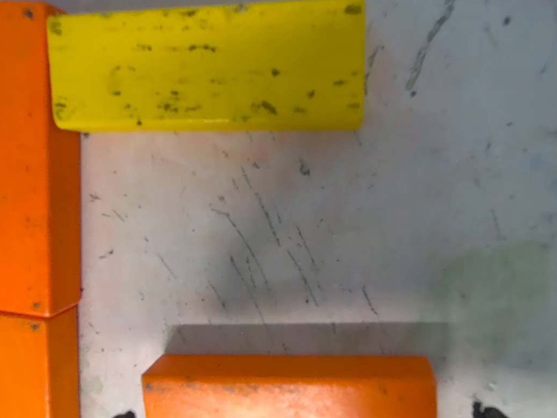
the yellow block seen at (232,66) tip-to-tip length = 9.0 centimetres
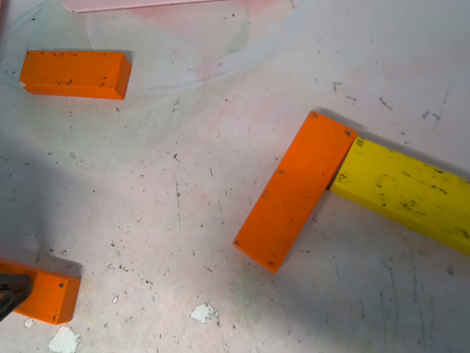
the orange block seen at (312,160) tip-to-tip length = 8.8 centimetres
